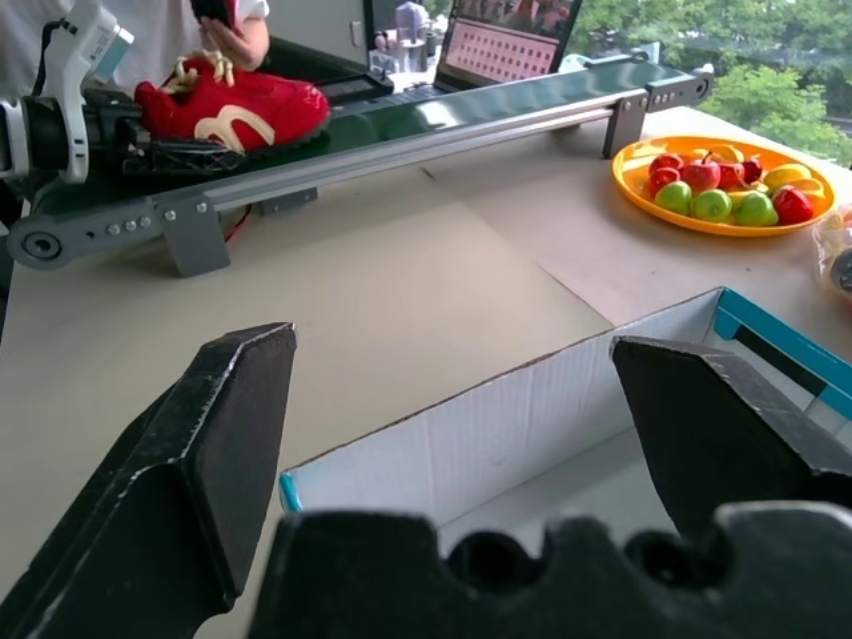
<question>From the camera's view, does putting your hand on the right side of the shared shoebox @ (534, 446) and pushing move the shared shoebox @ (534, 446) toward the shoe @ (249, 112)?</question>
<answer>yes</answer>
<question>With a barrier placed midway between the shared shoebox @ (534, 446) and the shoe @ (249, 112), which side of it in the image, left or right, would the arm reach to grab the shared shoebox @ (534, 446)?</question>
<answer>right</answer>
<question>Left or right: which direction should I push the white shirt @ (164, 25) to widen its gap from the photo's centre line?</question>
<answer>left</answer>
